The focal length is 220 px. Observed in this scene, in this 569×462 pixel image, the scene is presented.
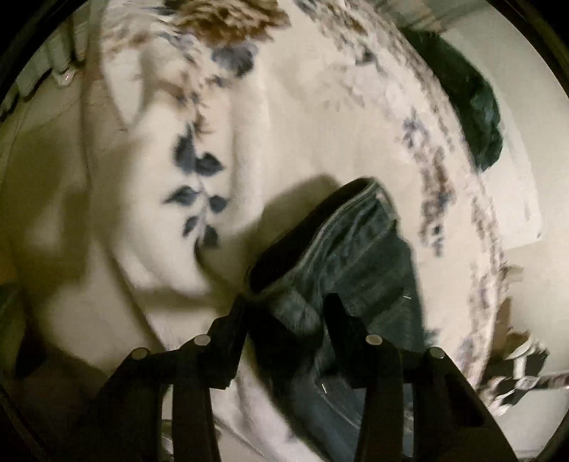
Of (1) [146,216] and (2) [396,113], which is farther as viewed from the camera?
(2) [396,113]

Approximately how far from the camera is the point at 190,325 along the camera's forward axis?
0.416ft

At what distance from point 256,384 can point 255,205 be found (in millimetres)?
132

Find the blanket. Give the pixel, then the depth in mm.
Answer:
(142,177), 116 mm

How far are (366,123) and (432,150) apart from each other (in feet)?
0.789

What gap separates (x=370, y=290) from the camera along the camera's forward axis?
173 millimetres

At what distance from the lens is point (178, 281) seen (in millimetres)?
131

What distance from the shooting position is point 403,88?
35.7 centimetres

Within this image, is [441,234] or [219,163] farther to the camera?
[441,234]

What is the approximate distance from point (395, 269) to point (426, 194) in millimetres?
205

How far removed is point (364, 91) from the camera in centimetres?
25.8

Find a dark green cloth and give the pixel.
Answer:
(476, 106)

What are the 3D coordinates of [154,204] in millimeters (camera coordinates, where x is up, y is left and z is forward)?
(23, 82, 120)

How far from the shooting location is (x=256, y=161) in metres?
0.159

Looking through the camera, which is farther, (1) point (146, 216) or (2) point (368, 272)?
(2) point (368, 272)

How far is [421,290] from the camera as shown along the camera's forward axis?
267mm

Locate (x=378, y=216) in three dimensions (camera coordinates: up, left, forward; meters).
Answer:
(0.019, -0.079, 0.168)

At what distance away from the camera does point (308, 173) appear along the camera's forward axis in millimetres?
191

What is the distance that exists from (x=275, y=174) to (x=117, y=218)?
5.00 inches
